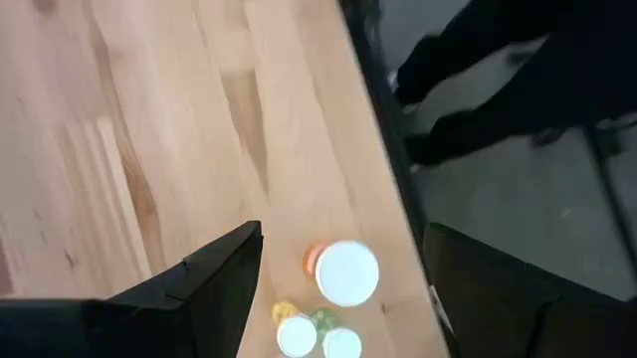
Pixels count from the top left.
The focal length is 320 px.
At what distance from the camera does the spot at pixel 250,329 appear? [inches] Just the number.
11.5
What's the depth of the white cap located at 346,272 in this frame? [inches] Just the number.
9.2
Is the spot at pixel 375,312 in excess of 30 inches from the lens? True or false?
false
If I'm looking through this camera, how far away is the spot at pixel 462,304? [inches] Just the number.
3.3
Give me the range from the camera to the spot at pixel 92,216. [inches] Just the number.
10.3
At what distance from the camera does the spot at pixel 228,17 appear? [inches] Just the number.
12.0
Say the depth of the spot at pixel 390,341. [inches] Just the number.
12.8
